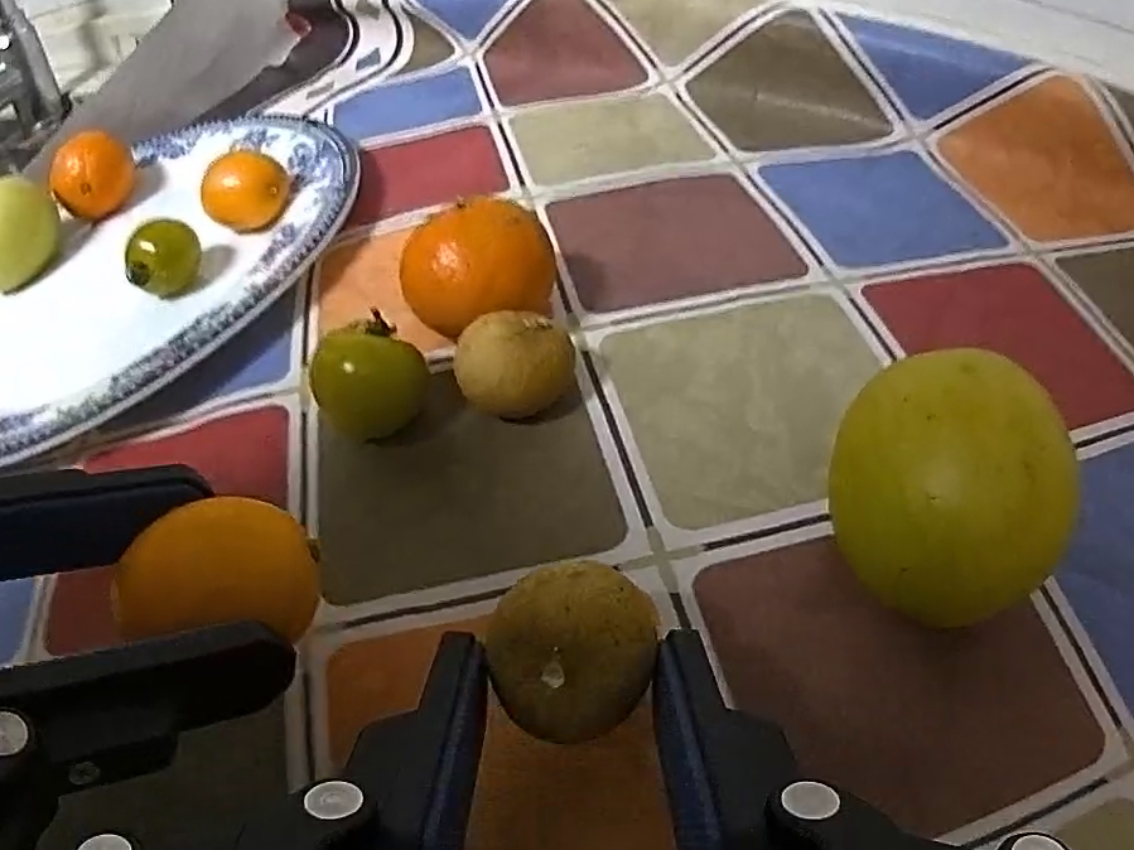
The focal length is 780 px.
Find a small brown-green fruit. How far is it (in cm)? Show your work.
Location: (574, 650)
Opposite edges: (553, 566), (598, 738)
Span in pixels = √((598 - 553)² + (738 - 566)²) = 178 px
Actual span ≈ 2.7 cm
Depth = focal length · actual span / span in pixels = 780 · 2.7 / 178 = 11.8 cm
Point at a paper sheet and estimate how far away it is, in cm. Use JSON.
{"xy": [206, 44], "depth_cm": 35.5}
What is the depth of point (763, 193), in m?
0.25
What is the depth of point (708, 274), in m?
0.22
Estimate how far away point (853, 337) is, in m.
0.20
